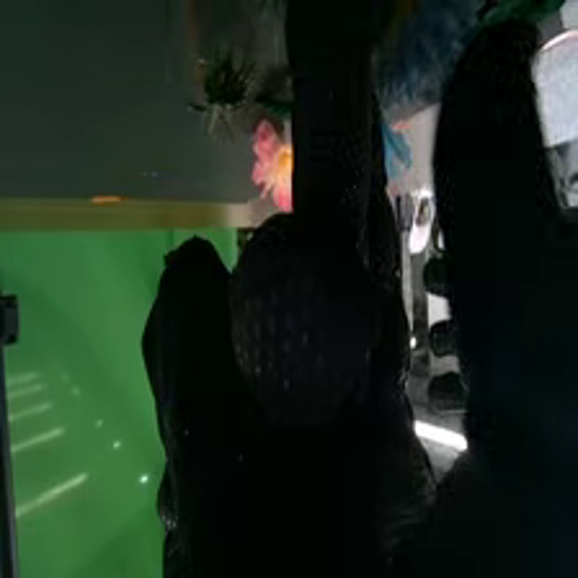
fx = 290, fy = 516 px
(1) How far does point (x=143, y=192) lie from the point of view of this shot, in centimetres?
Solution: 26.8
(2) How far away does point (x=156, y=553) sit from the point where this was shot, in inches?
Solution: 48.2
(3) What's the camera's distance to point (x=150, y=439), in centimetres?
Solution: 121.9
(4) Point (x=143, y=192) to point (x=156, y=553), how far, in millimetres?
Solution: 1253
